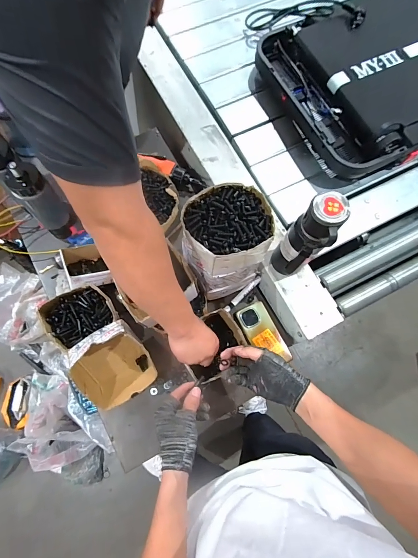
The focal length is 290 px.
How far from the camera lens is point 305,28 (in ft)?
2.798

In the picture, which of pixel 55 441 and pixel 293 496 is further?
pixel 55 441

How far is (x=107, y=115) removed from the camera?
1.058ft

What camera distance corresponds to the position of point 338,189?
31.99 inches

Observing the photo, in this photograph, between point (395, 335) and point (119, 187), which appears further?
point (395, 335)

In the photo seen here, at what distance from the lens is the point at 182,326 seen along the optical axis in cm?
52.7

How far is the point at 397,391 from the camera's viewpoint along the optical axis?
142.1 centimetres

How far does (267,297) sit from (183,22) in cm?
92.4

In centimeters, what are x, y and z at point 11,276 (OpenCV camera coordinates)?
(-87.3, -0.6, 124.3)

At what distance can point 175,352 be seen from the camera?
56.3 centimetres

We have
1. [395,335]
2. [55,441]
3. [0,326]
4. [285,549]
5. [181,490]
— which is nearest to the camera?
[285,549]

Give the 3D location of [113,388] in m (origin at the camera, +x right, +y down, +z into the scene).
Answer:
(-0.225, 0.257, 0.652)

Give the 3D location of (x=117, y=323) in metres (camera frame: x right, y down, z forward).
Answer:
(-0.199, 0.099, 0.611)

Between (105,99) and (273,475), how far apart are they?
54.2cm

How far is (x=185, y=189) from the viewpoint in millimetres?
837

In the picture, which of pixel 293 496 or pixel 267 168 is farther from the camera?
pixel 267 168

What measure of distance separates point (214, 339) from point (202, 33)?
976mm

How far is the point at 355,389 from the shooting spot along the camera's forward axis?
4.414 ft

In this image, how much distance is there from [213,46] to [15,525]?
6.160 ft

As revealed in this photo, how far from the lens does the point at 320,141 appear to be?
761mm

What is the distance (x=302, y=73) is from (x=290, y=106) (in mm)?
115

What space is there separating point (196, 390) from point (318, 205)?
0.373 meters

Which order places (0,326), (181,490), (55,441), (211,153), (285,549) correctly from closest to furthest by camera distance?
(285,549)
(181,490)
(211,153)
(55,441)
(0,326)
